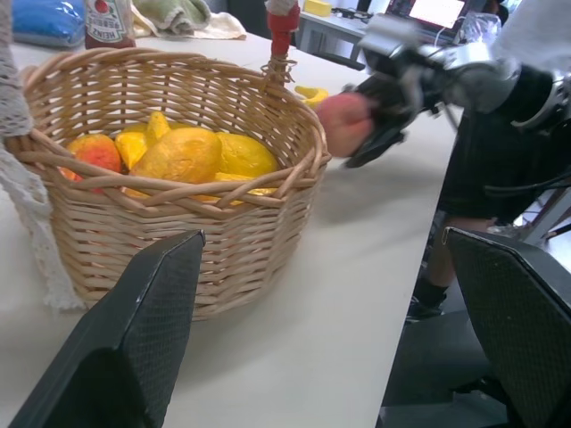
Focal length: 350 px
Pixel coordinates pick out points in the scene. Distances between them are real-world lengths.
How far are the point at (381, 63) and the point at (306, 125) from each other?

I'd say 0.107 metres.

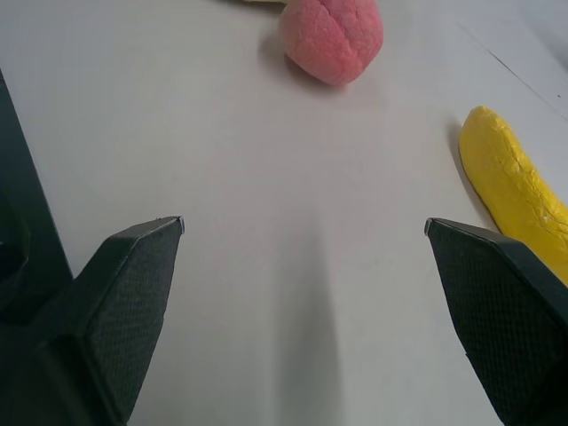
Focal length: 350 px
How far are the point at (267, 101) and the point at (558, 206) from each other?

I'd say 0.176 metres.

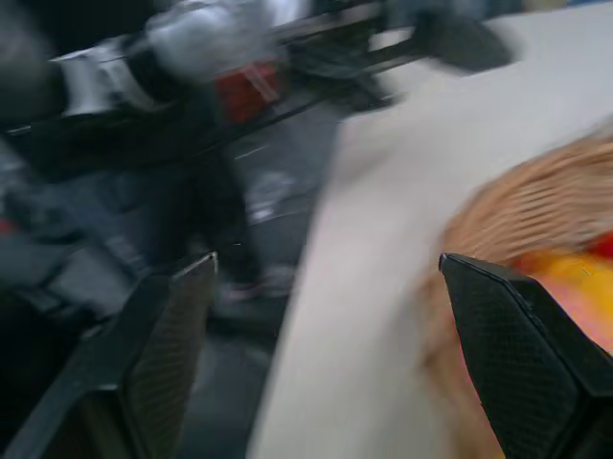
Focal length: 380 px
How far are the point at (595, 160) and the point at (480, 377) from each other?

I'd say 0.171 metres.

